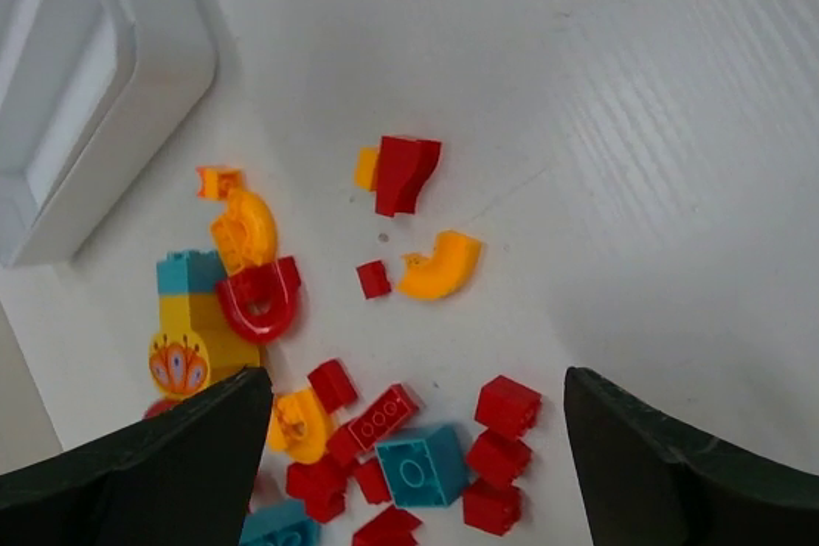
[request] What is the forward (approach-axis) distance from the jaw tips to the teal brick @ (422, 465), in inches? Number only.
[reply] 1.0
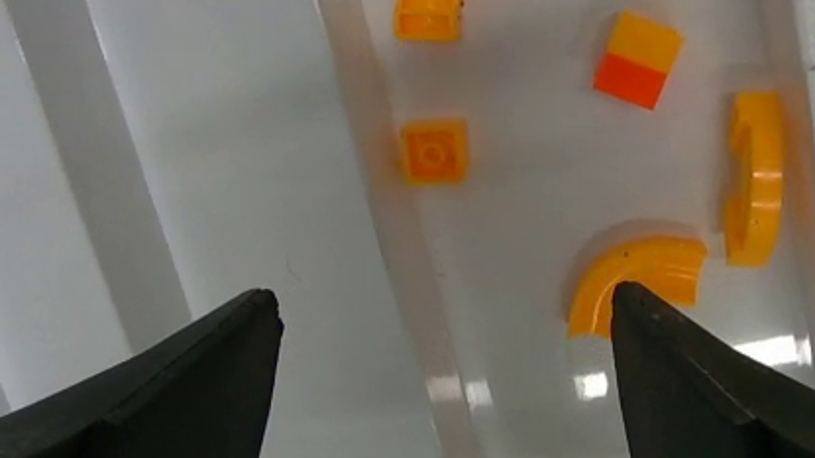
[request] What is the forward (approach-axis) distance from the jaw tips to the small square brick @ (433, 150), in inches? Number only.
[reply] 2.4
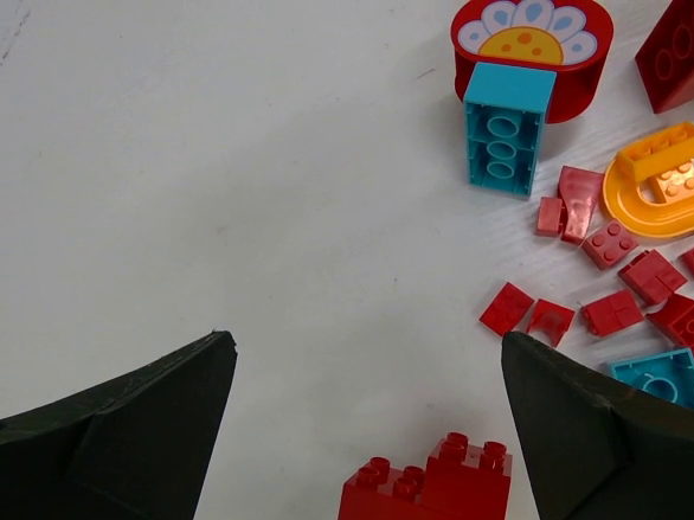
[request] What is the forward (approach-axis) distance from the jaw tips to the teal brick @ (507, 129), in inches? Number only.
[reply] 3.5
